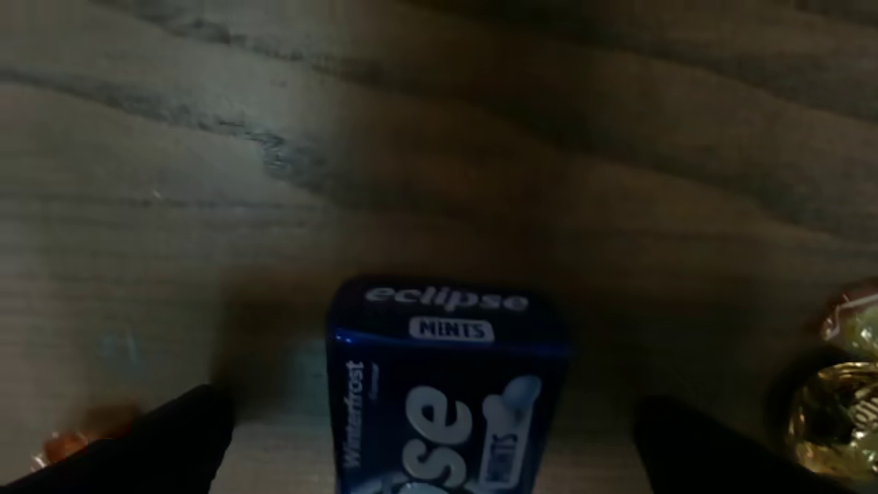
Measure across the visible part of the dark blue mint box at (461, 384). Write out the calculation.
Actual size ≈ 3.6 cm
Opposite edges: (329, 384), (561, 384)
Size in pixels = 561 − 329 = 232 px
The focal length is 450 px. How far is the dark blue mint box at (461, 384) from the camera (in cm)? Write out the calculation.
Depth = focal length × actual size / size in pixels = 450 × 3.6 / 232 = 7.0 cm
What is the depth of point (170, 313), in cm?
9.0
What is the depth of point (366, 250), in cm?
8.6
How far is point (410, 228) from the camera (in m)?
0.084
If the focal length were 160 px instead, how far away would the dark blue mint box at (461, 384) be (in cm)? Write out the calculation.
Depth = focal length × actual size / size in pixels = 160 × 3.6 / 232 = 2.5 cm
